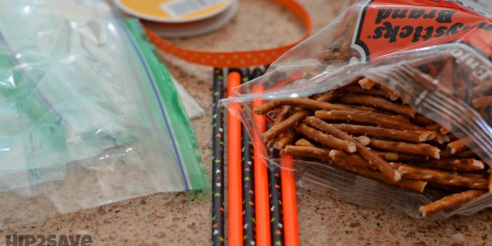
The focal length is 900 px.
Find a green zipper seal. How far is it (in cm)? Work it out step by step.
Position in the image: (172, 109)
Opposite edges: (135, 19), (204, 188)
Size in the image = sqrt((204 - 135)^2 + (188 - 19)^2) = 183 px
True size ≈ 10.4 cm
Depth = focal length * true size / size in the image = 900 * 10.4 / 183 = 51.1 cm
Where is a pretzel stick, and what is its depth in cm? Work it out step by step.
Position in the image: (366, 118)
Opposite edges: (315, 112), (424, 129)
Size in the image = sqrt((424 - 315)^2 + (129 - 112)^2) = 110 px
True size ≈ 5.7 cm
Depth = focal length * true size / size in the image = 900 * 5.7 / 110 = 46.6 cm
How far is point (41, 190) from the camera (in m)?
0.478
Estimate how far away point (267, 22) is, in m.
0.651
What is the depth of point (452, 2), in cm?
48.6
